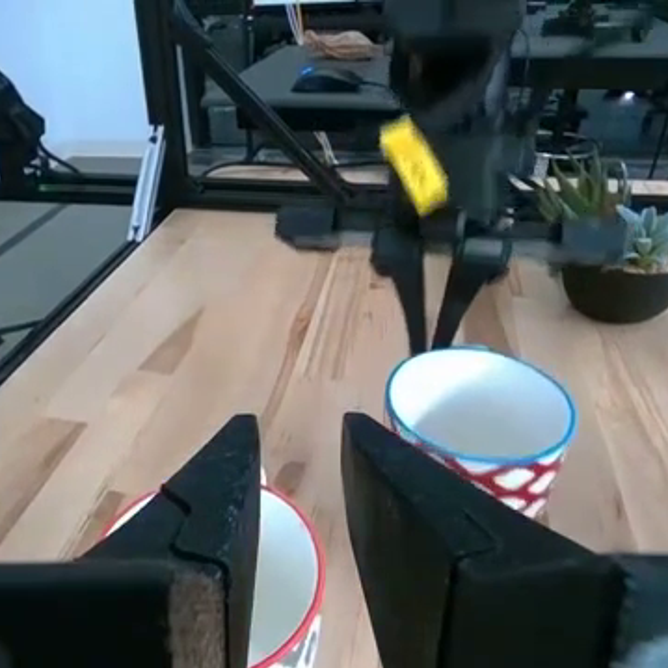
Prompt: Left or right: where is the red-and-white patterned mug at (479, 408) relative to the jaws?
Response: right

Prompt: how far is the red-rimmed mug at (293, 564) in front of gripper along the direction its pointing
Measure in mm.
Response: 76 mm

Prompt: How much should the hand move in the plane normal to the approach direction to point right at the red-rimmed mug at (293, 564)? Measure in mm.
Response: right: 5 mm, then down: 95 mm

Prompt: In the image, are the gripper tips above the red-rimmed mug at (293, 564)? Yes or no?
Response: yes

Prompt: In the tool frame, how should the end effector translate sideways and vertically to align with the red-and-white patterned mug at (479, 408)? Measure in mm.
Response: right: 102 mm, then down: 79 mm

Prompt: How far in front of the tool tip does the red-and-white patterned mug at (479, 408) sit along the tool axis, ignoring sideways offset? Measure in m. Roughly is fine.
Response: 0.17 m

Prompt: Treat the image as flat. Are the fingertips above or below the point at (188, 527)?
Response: above

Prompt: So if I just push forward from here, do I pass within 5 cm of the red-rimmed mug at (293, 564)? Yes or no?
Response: no

